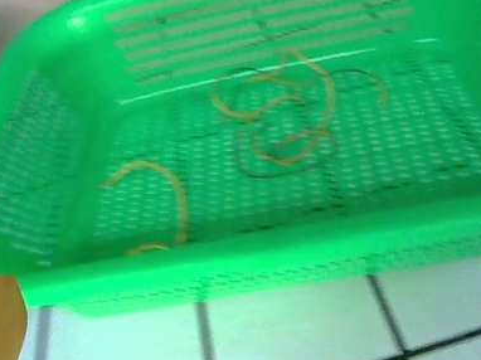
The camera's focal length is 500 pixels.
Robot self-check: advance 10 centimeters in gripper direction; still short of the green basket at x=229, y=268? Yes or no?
No.
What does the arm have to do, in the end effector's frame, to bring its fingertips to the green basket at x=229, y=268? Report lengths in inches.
Left by 0.5 inches / down by 2.8 inches / forward by 3.3 inches.
